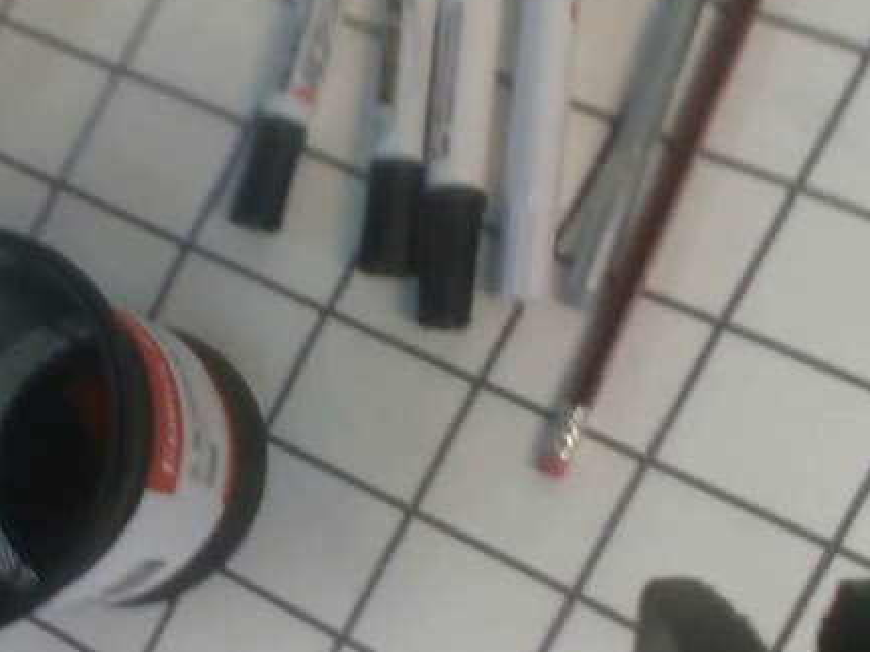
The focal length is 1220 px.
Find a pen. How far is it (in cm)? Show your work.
Location: (468, 37)
Opposite edges: (429, 129), (487, 134)
Apparent size = √((487 - 429)² + (134 - 129)²) = 58 px
Physical size ≈ 1.5 cm
Distance = focal length · physical size / apparent size = 1220 · 1.5 / 58 = 31.6 cm
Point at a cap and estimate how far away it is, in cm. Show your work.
Location: (278, 138)
Opposite edges: (254, 227), (283, 119)
Apparent size = √((283 - 254)² + (227 - 119)²) = 112 px
Physical size ≈ 3.1 cm
Distance = focal length · physical size / apparent size = 1220 · 3.1 / 112 = 33.8 cm
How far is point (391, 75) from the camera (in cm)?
33.0
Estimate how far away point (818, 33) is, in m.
0.314
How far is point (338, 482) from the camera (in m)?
0.333
